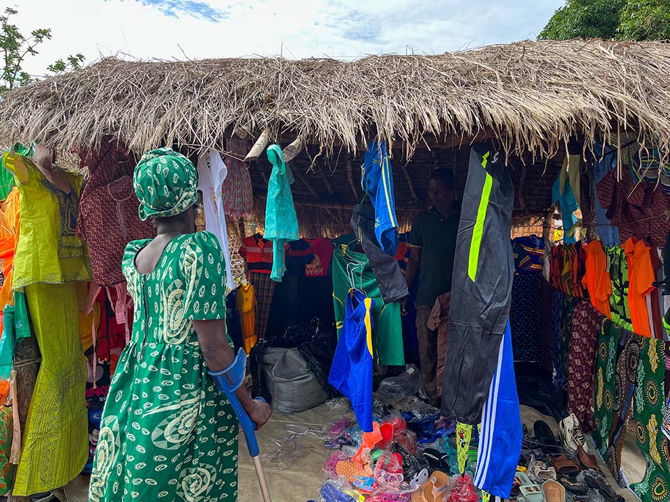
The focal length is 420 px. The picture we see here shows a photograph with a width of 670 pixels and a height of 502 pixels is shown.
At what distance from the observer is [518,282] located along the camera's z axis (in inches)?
202

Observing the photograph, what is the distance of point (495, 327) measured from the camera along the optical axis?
7.84 ft

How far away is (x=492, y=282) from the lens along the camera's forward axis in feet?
7.94

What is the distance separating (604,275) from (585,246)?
1.87ft

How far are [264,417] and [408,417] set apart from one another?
2.21 m

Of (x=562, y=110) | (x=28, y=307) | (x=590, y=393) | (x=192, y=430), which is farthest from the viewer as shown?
(x=590, y=393)

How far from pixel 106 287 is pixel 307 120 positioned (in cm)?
179

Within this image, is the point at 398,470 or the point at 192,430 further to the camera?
the point at 398,470

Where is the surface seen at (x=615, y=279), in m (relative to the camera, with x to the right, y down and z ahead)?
(2.03, 0.21, 3.07)

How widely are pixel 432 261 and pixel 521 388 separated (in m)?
1.89

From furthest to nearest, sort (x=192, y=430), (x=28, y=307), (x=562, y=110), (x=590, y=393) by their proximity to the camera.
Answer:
(x=590, y=393) → (x=28, y=307) → (x=562, y=110) → (x=192, y=430)

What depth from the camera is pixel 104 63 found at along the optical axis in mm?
3178

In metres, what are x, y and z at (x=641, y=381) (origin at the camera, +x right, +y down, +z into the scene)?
(1.94, 0.83, 2.67)

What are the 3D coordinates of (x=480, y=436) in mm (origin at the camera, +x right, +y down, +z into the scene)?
(840, 1073, 2438)

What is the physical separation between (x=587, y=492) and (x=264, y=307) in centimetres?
340

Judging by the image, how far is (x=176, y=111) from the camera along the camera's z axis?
8.89ft

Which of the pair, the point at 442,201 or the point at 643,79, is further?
the point at 442,201

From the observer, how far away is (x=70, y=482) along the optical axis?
10.2 ft

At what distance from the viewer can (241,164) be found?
10.0ft

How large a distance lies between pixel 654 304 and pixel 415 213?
10.8 ft

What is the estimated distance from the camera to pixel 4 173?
3457mm

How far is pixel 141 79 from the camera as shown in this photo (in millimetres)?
2994

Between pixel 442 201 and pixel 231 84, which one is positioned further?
pixel 442 201
